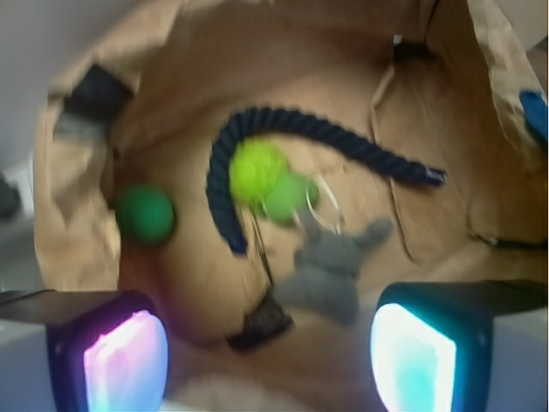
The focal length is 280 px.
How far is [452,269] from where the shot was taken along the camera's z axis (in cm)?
19.5

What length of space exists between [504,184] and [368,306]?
12.6 cm

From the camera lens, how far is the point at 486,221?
0.190 m

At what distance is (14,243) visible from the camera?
9.69 inches

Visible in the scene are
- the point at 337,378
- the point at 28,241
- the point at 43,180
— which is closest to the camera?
the point at 43,180

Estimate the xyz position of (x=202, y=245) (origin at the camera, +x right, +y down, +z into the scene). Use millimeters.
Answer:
(-45, 27, 217)

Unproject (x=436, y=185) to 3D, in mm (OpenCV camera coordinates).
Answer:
(121, -17, 190)

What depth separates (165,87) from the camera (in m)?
0.193

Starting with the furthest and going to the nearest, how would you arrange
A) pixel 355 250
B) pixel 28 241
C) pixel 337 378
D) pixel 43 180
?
pixel 28 241, pixel 337 378, pixel 355 250, pixel 43 180

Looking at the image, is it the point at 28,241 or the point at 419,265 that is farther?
the point at 28,241

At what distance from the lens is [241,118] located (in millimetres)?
198

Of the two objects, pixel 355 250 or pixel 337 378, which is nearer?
pixel 355 250

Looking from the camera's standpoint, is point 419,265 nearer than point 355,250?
No

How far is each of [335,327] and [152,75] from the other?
0.682 feet

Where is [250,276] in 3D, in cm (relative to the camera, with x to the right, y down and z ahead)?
(-0.8, 5.0, 21.1)

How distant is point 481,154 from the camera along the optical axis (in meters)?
0.195

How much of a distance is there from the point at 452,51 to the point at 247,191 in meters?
0.159

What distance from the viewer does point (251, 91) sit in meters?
0.224

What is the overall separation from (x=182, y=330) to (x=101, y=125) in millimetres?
155

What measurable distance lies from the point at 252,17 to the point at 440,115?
15.7cm

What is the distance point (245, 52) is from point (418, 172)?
0.147 meters

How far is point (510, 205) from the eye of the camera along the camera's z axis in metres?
0.173

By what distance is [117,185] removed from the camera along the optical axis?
222 millimetres
